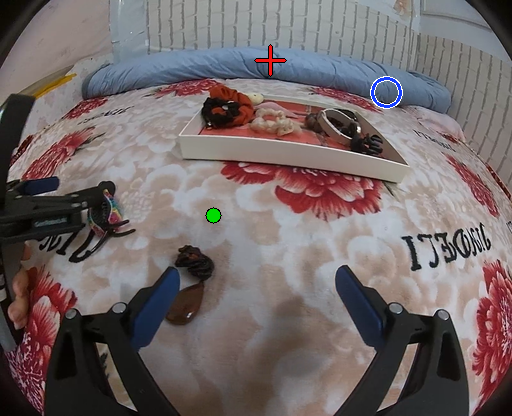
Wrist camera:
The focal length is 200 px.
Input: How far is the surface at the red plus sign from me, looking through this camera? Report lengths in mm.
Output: 635 mm.
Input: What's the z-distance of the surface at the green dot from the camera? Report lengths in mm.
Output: 186 mm.
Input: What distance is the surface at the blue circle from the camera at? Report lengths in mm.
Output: 641 mm.
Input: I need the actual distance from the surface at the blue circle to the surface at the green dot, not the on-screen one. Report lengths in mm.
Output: 955 mm.
